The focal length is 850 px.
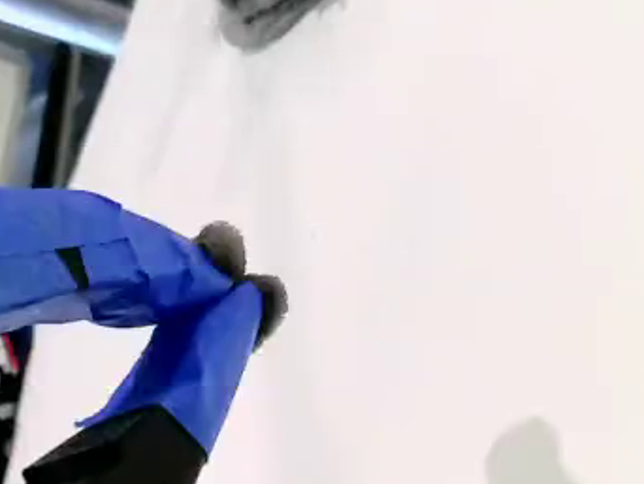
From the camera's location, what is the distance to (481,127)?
20.6cm

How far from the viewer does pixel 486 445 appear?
17.9 cm

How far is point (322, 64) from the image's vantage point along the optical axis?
303 mm

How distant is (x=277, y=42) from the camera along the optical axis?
351mm

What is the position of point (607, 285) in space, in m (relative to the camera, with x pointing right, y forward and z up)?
(0.053, 0.158, -0.008)

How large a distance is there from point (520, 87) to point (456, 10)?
0.142 feet

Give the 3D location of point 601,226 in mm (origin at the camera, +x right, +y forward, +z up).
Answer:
(53, 163, 3)

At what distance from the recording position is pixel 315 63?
311mm

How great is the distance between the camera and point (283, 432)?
0.263m

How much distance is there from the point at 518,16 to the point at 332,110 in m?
0.096

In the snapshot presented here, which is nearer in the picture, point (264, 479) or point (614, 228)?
point (614, 228)

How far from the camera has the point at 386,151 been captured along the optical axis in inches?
9.66

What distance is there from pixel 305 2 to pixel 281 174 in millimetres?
73

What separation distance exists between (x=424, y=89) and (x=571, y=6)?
0.056 meters

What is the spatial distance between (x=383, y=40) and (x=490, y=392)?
0.417ft

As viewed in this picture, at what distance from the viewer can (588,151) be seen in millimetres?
171

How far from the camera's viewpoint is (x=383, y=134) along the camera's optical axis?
25.0 centimetres

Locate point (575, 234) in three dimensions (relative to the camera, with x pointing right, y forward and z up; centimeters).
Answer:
(5.0, 16.9, 0.2)

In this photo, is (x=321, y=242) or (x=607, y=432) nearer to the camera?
(x=607, y=432)

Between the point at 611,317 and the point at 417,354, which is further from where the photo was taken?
the point at 417,354

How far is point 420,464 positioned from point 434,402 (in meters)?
0.014
